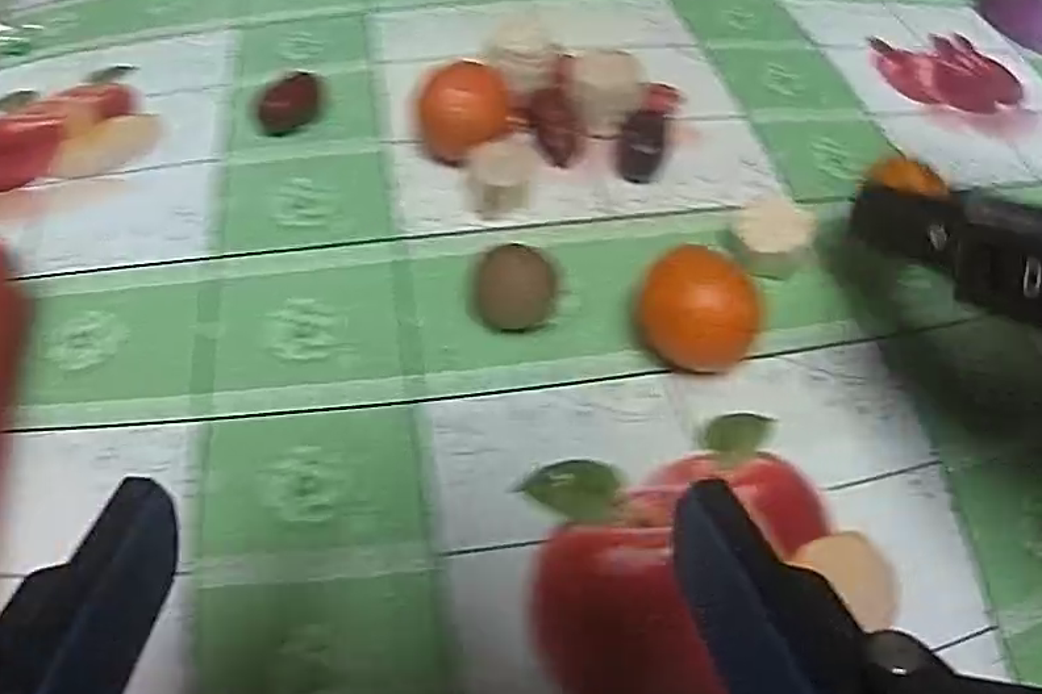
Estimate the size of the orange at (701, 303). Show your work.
Physical span ≈ 3.1 cm
Edges: (671, 365), (725, 256)
Span in the image = √((725 - 671)² + (365 - 256)²) = 122 px
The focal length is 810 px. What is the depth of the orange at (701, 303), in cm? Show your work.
Distance = focal length · physical span / span in the image = 810 · 3.1 / 122 = 20.6 cm
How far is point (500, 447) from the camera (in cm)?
19.6
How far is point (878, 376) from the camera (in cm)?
20.2
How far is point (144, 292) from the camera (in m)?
0.238
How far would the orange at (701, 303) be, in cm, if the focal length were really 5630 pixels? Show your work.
Distance = focal length · physical span / span in the image = 5630 · 3.1 / 122 = 143.1 cm
